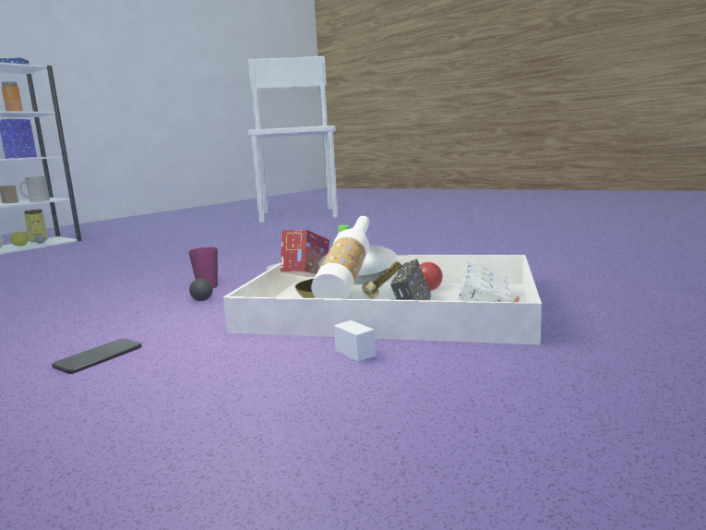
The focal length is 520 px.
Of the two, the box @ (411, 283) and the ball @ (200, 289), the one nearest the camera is the box.
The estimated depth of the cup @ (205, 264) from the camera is 1.39 meters.
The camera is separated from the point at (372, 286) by 1.11 meters.
